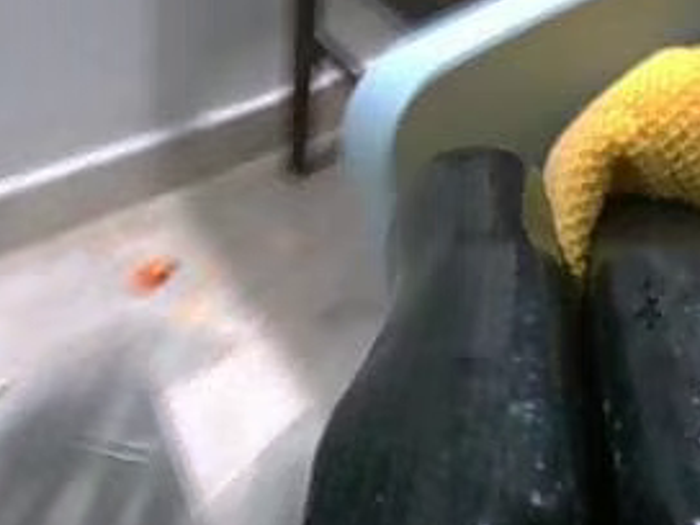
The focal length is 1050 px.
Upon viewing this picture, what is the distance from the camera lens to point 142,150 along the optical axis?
1317 mm

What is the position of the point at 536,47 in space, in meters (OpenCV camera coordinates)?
(0.086, -0.100, 0.472)

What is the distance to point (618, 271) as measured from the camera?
0.072 metres

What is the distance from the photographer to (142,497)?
106.7cm

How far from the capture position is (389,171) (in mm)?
442

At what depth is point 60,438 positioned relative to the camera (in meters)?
1.112

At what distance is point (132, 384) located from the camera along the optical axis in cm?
116.3

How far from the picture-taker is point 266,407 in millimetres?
1136

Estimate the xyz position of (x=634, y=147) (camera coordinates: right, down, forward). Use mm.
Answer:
(22, -9, 80)

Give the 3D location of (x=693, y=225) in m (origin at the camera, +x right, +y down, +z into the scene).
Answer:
(0.026, -0.003, 0.076)

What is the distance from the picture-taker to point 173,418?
3.711ft

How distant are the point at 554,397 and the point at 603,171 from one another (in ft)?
0.082

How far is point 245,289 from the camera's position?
4.125 ft

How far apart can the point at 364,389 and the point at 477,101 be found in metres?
0.404

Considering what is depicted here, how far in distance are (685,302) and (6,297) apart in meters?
1.247
